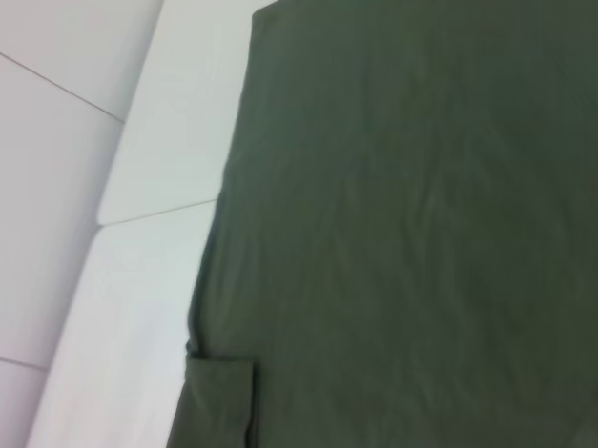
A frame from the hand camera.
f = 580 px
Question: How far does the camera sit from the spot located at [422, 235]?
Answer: around 406 mm

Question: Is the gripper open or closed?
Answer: The gripper isn't in view.

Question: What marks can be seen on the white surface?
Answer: Thin, straight grey lines divide it into sections.

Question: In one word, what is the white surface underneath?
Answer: Fabric

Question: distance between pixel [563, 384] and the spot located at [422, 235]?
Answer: around 137 mm

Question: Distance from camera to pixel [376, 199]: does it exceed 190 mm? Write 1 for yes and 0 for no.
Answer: 1

